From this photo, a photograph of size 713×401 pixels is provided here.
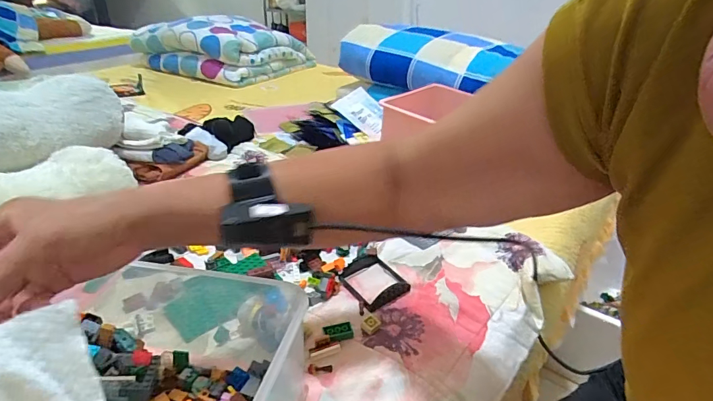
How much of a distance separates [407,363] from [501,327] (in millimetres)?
127

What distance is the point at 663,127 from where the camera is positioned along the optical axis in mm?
205

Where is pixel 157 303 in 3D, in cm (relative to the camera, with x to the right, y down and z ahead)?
(-24.1, 12.5, 50.4)

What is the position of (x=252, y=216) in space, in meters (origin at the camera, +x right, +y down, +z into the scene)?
(-0.077, 0.012, 0.307)

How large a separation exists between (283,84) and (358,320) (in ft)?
3.920

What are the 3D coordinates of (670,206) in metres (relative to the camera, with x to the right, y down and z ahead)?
(0.161, 0.003, 0.213)

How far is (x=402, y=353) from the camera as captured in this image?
1.407 ft

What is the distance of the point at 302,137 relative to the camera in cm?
96.3

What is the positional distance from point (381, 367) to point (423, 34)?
884 millimetres

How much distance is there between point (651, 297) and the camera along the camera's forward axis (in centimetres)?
23.8

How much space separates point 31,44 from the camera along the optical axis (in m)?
1.815

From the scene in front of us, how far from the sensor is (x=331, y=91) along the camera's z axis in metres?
1.570

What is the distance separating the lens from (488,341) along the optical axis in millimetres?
452

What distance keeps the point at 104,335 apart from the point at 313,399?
0.682 feet

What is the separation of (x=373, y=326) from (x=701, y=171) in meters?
0.333

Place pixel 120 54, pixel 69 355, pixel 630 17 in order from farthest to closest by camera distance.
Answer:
pixel 120 54
pixel 630 17
pixel 69 355

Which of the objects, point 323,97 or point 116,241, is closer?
point 116,241

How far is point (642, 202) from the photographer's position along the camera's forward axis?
0.227 metres

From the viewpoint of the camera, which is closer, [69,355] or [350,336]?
[69,355]

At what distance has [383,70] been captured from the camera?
1.036m

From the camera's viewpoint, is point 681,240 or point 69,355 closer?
point 69,355

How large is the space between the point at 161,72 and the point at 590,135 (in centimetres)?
159.9

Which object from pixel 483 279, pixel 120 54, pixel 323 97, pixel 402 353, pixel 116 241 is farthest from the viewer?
pixel 120 54
